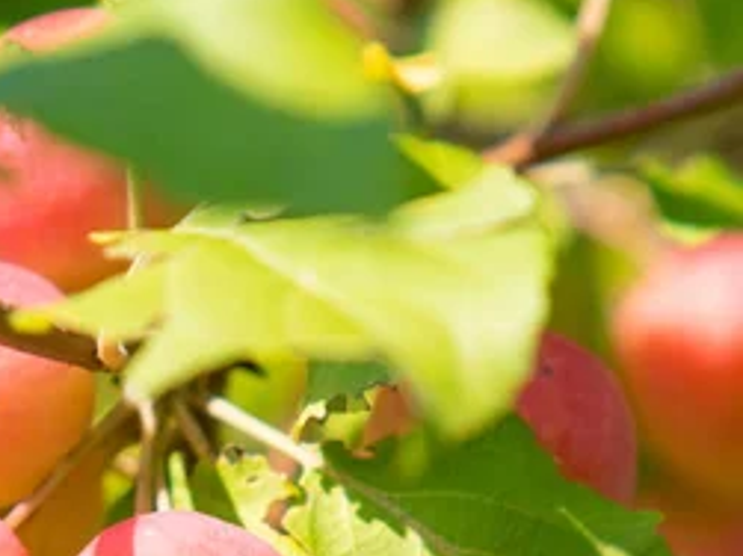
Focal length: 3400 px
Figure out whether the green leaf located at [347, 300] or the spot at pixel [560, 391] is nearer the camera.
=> The green leaf located at [347, 300].
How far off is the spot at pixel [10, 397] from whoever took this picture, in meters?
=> 0.447 meters.
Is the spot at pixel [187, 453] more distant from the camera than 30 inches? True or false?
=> False.
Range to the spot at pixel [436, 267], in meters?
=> 0.377 meters.
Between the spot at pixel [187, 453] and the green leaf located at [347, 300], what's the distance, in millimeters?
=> 103 millimeters.
